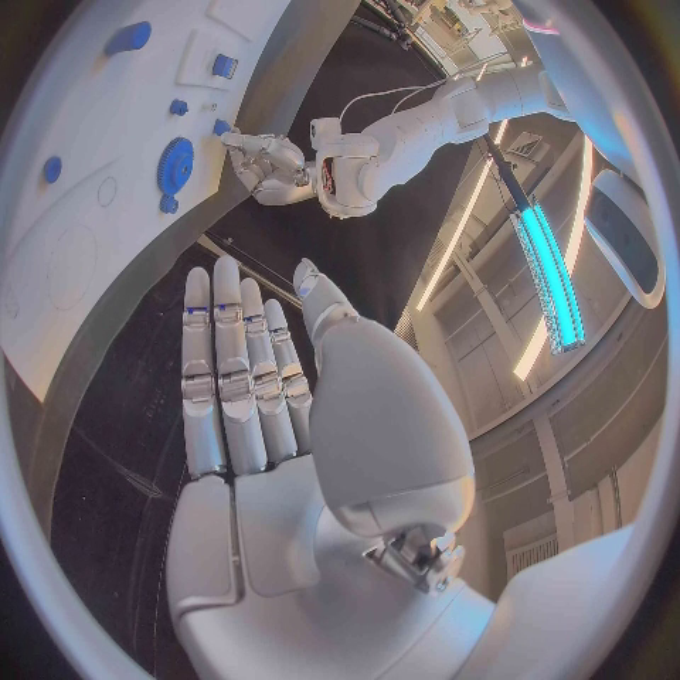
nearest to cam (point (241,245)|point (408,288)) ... Point (241,245).
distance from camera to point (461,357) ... 8.2 feet.
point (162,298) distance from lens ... 1.9 feet.
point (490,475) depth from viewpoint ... 5.0 feet.
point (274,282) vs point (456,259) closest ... Point (274,282).
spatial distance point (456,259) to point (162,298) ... 10.5 feet.
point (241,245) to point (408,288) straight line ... 3.7 feet.
